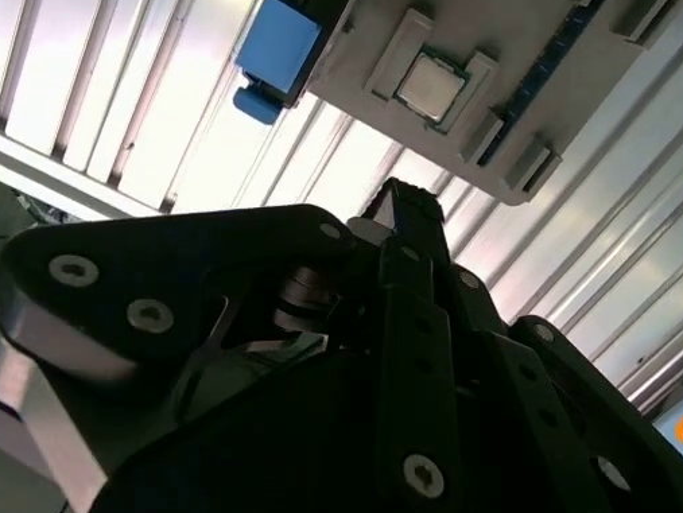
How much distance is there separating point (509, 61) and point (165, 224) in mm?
286

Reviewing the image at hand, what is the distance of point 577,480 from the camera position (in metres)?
0.073

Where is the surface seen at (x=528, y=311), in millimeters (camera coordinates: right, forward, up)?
(150, 422, -44)

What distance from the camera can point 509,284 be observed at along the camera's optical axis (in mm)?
411

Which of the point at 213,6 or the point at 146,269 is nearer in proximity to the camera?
the point at 146,269

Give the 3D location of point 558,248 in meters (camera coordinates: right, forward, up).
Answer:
(0.163, 0.393, 0.006)

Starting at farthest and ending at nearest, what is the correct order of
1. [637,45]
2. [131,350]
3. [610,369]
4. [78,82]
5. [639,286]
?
[610,369]
[639,286]
[78,82]
[637,45]
[131,350]

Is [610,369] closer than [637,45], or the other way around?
[637,45]

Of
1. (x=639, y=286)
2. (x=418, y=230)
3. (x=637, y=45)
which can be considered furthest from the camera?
(x=639, y=286)

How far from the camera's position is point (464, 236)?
0.393 m

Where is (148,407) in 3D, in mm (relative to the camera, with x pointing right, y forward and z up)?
(-27, 78, -21)

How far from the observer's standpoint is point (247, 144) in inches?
14.47

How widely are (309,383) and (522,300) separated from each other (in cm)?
36.9

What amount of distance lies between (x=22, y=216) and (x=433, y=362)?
151.2 cm

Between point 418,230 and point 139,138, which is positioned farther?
point 139,138

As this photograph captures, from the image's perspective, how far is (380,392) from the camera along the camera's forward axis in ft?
0.253

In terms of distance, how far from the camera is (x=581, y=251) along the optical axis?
1.288 ft

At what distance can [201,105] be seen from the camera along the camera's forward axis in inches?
14.03

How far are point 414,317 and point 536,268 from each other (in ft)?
1.102

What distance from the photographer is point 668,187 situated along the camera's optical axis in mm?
364

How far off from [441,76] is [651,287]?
0.241 meters

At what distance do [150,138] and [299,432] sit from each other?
340 millimetres

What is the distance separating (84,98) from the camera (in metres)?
0.359
